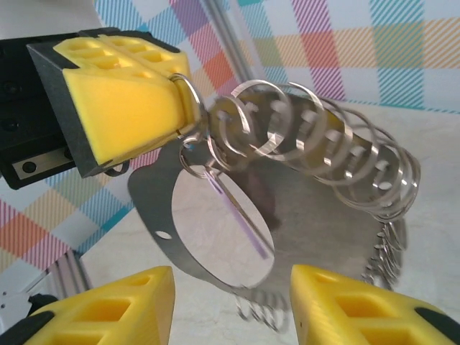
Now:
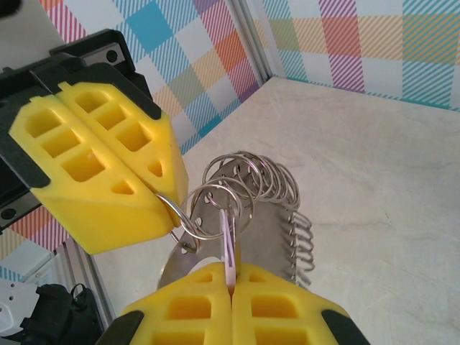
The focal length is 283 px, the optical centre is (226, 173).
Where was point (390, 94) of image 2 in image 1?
[369, 100]
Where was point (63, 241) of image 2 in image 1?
[56, 259]
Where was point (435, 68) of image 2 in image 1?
[407, 73]
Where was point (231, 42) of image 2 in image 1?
[219, 61]
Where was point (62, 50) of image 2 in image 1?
moved
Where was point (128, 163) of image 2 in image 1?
moved
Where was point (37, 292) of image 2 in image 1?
[28, 301]
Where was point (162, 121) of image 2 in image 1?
moved
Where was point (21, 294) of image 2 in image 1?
[12, 303]
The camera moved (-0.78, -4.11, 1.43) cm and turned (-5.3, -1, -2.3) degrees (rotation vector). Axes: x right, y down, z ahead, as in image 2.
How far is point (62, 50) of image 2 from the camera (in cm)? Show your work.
In image 1: it moved, so can't triangulate
Estimated depth: about 13.9 cm
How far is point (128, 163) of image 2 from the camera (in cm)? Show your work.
In image 1: it moved, so can't triangulate
Estimated depth: about 9.3 cm
